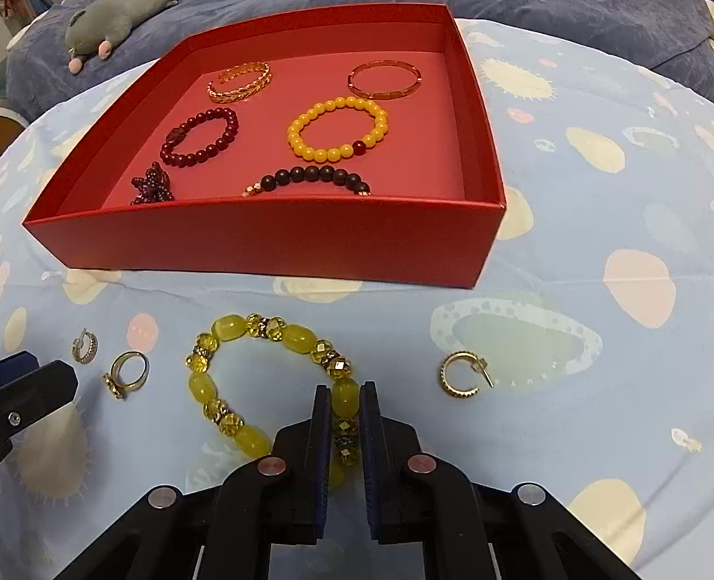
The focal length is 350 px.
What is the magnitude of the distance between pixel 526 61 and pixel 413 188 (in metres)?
0.221

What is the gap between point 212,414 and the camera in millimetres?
125

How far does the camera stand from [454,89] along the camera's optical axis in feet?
0.659

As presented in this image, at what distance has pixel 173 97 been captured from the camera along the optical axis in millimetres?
255

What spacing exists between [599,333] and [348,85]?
8.90 inches

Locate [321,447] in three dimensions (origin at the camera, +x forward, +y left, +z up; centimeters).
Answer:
(8.7, 0.9, -4.1)

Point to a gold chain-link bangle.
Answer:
(240,79)

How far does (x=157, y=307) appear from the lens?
0.152 meters

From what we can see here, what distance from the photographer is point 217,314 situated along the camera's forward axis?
5.78 inches

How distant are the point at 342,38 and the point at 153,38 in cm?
79.1

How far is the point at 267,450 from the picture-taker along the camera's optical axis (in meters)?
0.116

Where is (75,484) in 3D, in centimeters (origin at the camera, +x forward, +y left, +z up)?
(11.0, 13.5, -9.1)

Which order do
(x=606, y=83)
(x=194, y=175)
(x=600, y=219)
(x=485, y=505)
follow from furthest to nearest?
(x=606, y=83)
(x=194, y=175)
(x=600, y=219)
(x=485, y=505)

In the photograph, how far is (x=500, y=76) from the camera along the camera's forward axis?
0.229 metres

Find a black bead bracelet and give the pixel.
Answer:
(309, 177)

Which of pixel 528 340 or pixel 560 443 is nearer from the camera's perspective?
pixel 560 443

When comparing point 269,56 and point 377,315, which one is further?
point 269,56

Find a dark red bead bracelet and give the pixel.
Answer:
[200, 137]

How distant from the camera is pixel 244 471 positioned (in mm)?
72

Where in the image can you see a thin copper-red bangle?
(385, 79)

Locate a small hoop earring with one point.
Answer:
(85,345)

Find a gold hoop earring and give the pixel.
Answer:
[463, 376]

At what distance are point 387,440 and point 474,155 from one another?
0.121 m
